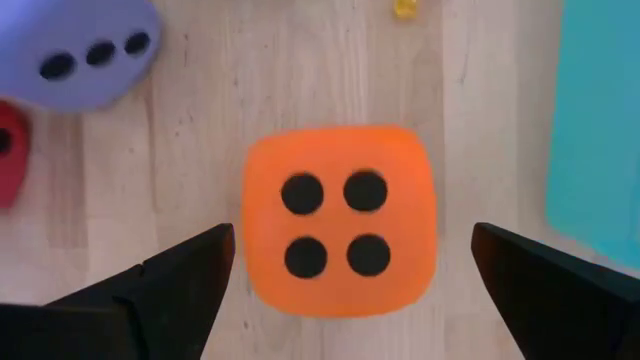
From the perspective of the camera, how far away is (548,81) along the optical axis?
20.5cm

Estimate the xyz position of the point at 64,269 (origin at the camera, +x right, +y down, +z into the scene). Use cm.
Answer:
(-17.3, 5.9, 21.5)

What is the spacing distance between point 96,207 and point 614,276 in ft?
0.843

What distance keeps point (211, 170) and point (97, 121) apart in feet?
0.270

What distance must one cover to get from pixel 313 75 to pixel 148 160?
122 millimetres

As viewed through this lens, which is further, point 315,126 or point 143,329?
point 315,126

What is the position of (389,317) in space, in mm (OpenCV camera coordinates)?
(44, 89, 211)

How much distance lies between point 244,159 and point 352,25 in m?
0.111

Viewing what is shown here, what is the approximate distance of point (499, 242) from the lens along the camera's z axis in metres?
0.091

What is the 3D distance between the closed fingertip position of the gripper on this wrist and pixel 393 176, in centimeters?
3.2

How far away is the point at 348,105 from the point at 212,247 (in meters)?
0.145

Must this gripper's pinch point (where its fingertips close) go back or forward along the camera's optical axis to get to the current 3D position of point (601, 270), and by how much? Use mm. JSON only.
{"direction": "back", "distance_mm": 38}

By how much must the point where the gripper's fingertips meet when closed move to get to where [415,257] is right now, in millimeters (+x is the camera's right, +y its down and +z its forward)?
(26, 11, 18)

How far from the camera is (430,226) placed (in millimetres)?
128

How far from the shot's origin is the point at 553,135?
20.2 cm

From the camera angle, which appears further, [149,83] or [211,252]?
[149,83]

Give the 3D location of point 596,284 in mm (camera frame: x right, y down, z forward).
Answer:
(55, 20, 64)

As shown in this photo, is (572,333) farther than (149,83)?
No

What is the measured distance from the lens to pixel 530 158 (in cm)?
20.6

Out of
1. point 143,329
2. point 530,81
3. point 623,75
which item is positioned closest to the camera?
point 143,329

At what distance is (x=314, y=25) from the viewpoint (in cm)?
20.7

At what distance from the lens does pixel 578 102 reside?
7.06 inches

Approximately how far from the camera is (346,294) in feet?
0.415

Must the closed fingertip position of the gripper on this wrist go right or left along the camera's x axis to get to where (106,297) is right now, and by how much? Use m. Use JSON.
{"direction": "left", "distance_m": 0.050}

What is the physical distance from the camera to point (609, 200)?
6.04 inches

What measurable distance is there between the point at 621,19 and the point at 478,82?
6.9 centimetres

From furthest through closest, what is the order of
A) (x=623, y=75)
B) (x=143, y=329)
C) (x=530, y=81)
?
(x=530, y=81) → (x=623, y=75) → (x=143, y=329)
